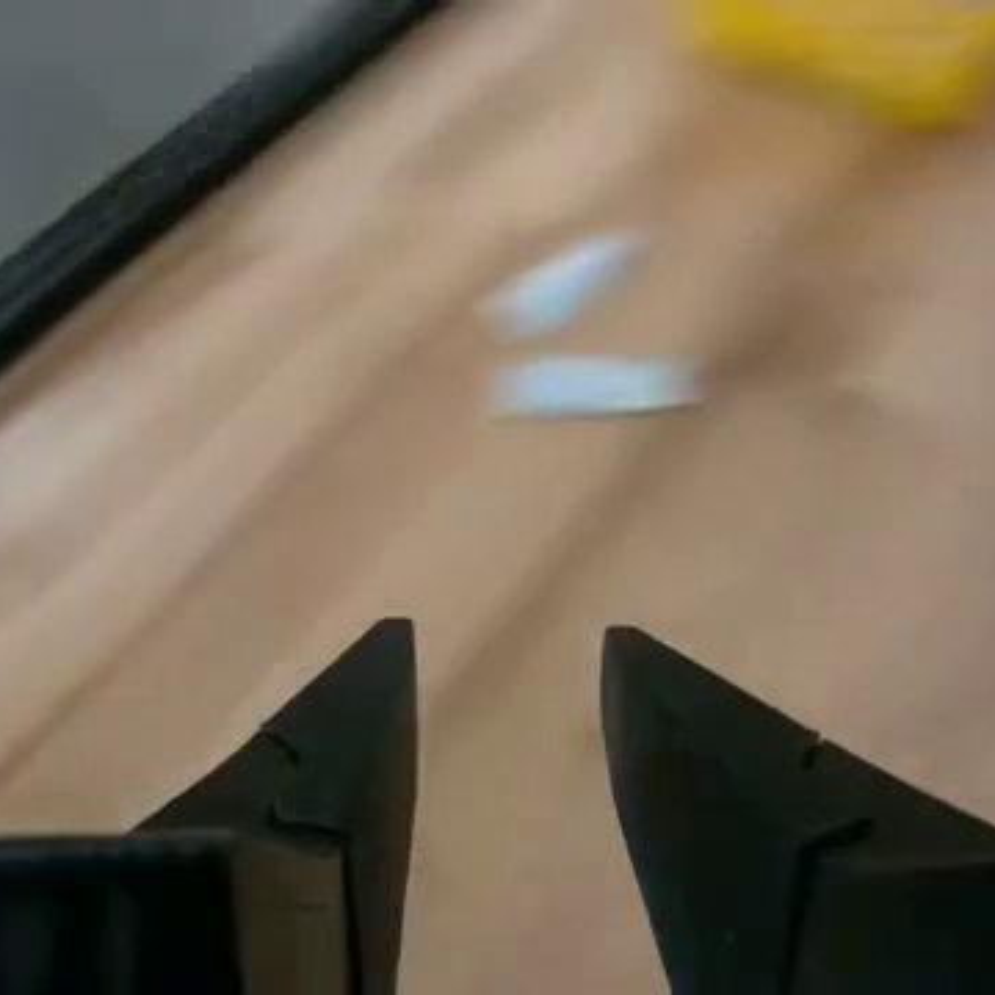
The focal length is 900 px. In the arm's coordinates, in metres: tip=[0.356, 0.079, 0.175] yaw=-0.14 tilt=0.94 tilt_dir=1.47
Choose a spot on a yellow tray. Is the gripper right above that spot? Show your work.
Yellow tray: pixel (880, 45)
Where the gripper would land: (509, 904)
Offset right in the image ~ 0.161 m
Offset up in the image ~ 0.303 m
Image right, in the arm's axes = (cos(yaw), sin(yaw)) = (cos(-0.14), sin(-0.14)) = (0.990, -0.140)
Image up, in the arm's axes = (-sin(yaw), cos(yaw)) = (0.140, 0.990)
Move = offset right * image right + offset up * image up = 0.161 * (0.990, -0.140) + 0.303 * (0.140, 0.990) = (0.202, 0.277) m
Target = tip + move = (0.356, 0.079) + (0.202, 0.277) = (0.558, 0.356) m
Distance to move = sqrt(0.202**2 + 0.277**2) = 0.343 m
Lined up (within 0.02 m)? 0.343 >= 0.02, so no
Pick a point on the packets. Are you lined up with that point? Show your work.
Packets: pixel (590, 385)
Where the gripper would land: (509, 904)
Offset right in the image ~ 0.038 m
Offset up in the image ~ 0.175 m
Image right, in the arm's axes = (cos(yaw), sin(yaw)) = (cos(-0.14), sin(-0.14)) = (0.990, -0.140)
Image up, in the arm's axes = (-sin(yaw), cos(yaw)) = (0.140, 0.990)
Move = offset right * image right + offset up * image up = 0.038 * (0.990, -0.140) + 0.175 * (0.140, 0.990) = (0.062, 0.168) m
Target = tip + move = (0.356, 0.079) + (0.062, 0.168) = (0.418, 0.247) m
Distance to move = sqrt(0.062**2 + 0.168**2) = 0.179 m
Lined up (within 0.02 m)? 0.179 >= 0.02, so no
